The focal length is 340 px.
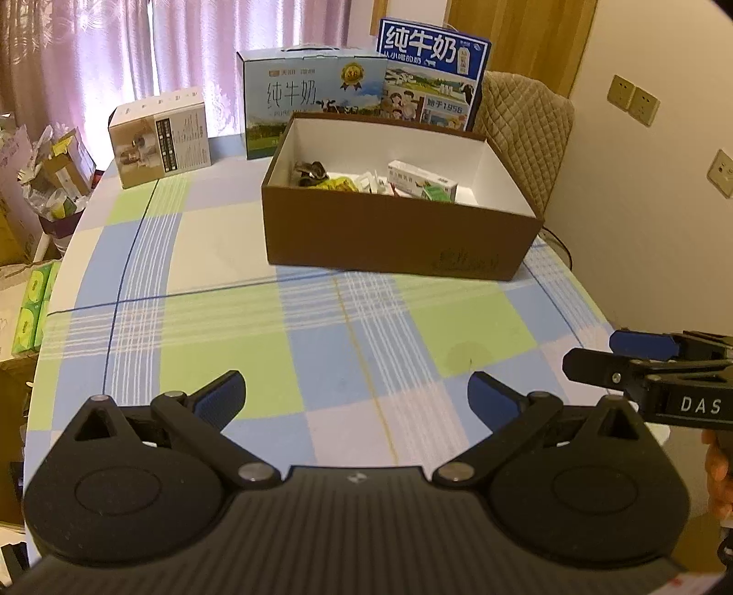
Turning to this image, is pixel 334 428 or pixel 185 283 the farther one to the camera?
pixel 185 283

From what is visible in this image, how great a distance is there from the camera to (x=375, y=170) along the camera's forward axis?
1.945ft

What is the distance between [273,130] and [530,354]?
22.48 inches

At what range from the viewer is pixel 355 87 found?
574 millimetres

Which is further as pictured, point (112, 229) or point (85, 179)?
point (85, 179)

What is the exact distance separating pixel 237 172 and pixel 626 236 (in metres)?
1.01

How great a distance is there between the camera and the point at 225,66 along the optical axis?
3.877ft

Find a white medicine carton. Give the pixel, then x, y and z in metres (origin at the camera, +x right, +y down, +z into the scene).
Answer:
(424, 180), at (0.109, -0.183, 0.531)

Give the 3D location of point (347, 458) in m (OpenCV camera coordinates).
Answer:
(-0.010, 0.152, 0.286)

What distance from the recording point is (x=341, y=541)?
43 millimetres

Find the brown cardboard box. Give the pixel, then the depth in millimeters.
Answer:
[399,234], 396 millimeters

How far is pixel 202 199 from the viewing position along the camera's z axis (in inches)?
20.29

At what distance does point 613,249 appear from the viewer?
81.0cm

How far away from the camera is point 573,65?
28.27 inches

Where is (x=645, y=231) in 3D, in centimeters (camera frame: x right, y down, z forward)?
(79.5, -16.7, 68.3)

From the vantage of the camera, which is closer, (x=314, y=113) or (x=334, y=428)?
(x=334, y=428)

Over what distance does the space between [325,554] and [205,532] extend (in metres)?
0.02

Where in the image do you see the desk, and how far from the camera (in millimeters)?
[229,330], 366 millimeters

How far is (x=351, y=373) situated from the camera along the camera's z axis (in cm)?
34.8

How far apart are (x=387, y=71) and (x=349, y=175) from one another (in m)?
0.27
